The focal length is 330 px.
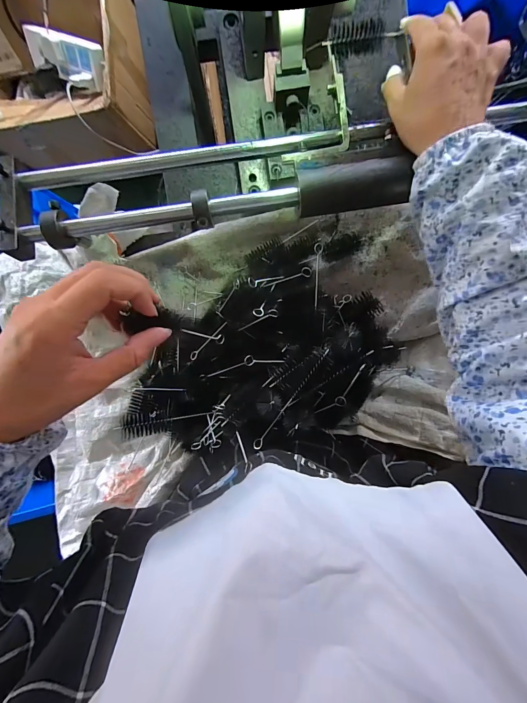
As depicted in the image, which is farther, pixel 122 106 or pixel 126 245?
pixel 122 106

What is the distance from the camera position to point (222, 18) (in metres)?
0.37

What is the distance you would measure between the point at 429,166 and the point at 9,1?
42.40 inches

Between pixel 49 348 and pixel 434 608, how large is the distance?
0.22m

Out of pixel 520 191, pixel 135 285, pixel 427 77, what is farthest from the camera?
pixel 427 77

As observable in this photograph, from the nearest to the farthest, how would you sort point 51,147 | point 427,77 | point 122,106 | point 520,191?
1. point 520,191
2. point 427,77
3. point 122,106
4. point 51,147

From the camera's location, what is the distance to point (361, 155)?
0.29 m

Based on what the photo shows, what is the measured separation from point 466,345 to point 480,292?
4.4 centimetres

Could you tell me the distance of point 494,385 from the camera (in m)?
0.26

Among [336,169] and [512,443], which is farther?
[336,169]

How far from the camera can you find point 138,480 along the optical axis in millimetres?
400

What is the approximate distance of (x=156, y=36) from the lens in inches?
15.62

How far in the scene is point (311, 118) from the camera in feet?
1.19

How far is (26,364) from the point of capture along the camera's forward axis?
0.17m

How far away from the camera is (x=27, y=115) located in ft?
2.54

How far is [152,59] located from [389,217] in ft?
1.13

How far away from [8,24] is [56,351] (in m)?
1.13

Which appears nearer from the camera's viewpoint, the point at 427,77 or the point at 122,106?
the point at 427,77

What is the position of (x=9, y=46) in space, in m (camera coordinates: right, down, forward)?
(-0.653, -0.785, 0.843)

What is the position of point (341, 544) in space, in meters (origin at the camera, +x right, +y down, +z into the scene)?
(0.033, 0.083, 0.141)

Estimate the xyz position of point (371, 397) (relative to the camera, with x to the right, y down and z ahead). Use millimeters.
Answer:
(148, 63, 448)

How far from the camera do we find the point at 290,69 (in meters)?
0.32
